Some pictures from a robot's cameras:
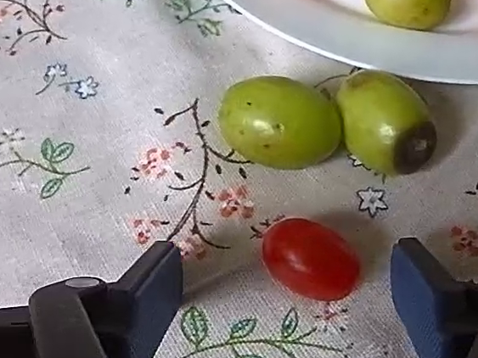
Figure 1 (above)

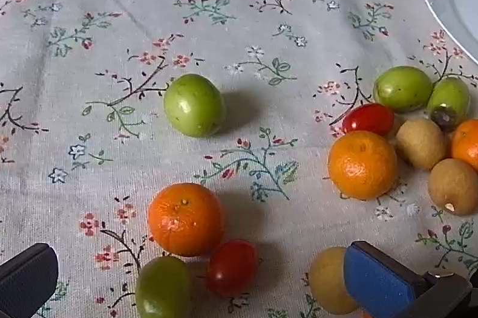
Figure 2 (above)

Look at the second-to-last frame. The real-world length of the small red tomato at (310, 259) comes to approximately 0.028 m.
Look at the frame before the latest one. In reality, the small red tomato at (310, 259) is 0.019 m wide.
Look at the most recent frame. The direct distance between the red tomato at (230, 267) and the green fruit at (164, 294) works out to 0.030 m.
